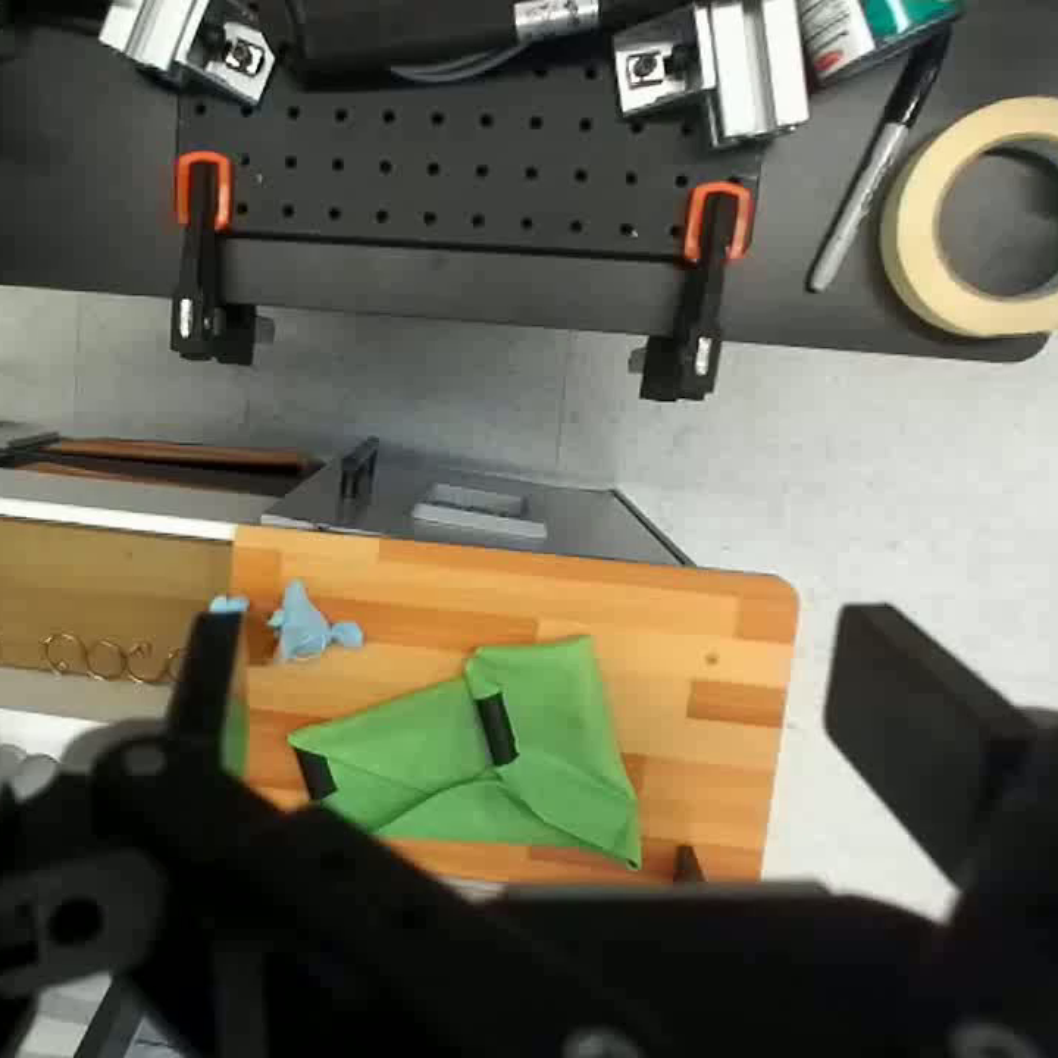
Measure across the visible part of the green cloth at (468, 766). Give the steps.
Real size ~ 23.4 cm
Opposite edges: (304, 784), (618, 751)
Apparent size = sqrt((618 - 304)**2 + (784 - 751)**2) = 316 px
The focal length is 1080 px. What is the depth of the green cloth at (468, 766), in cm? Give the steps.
Distance from the camera = focal length * real size / apparent size = 1080 * 23.4 / 316 = 80.0 cm
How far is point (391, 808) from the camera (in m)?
0.802
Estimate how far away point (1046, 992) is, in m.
0.074
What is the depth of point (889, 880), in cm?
134.5
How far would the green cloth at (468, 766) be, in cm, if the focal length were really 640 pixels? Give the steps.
Distance from the camera = focal length * real size / apparent size = 640 * 23.4 / 316 = 47.4 cm
